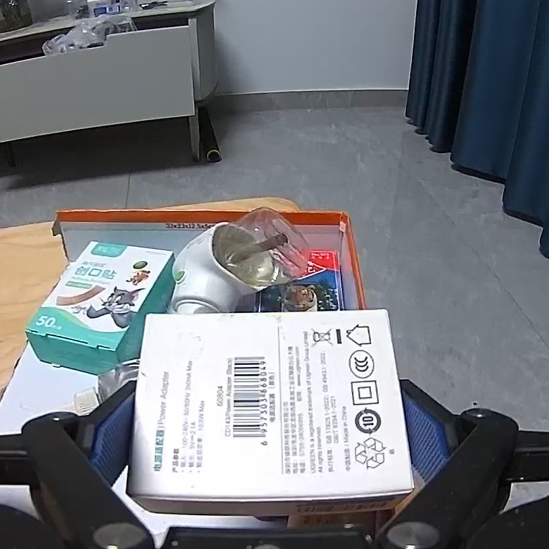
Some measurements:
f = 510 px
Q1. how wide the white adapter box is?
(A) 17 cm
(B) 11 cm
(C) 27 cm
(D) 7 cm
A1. D

